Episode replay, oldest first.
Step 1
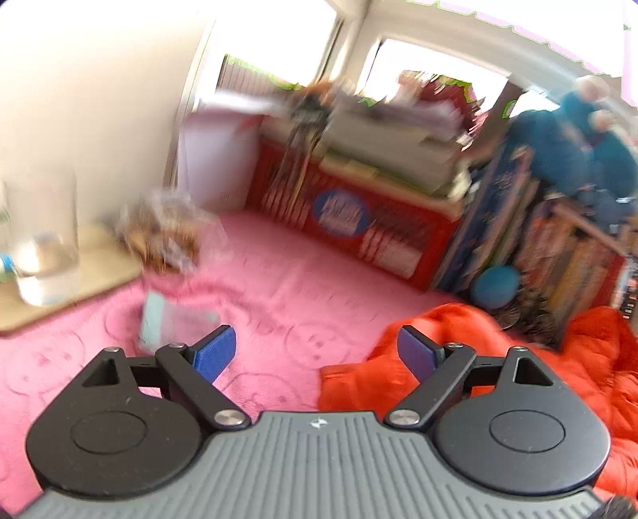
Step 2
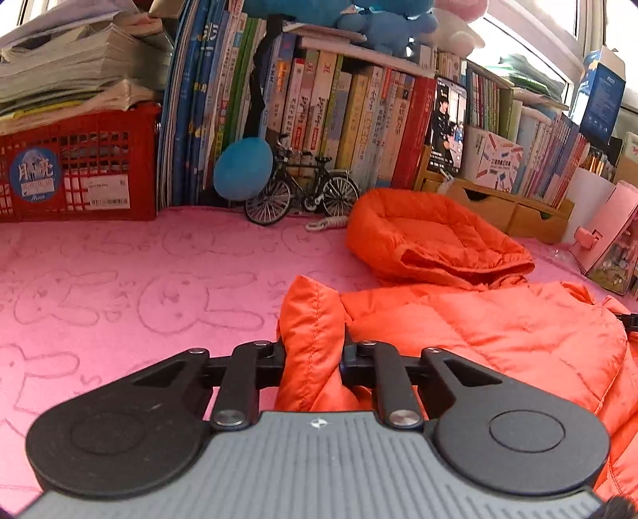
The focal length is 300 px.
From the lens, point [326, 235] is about 35.4 cm away.
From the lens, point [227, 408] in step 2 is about 6.3 cm away.
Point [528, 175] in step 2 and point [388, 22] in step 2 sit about 39.6 cm from each other.
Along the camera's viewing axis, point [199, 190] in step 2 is 33.5 cm out.
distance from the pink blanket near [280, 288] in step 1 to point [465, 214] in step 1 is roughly 30.9 cm
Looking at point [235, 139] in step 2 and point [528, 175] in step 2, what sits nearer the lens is point [235, 139] in step 2.
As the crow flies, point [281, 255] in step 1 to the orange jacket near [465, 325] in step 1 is 27.0 cm.
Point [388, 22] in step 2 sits 31.0 cm from the camera.
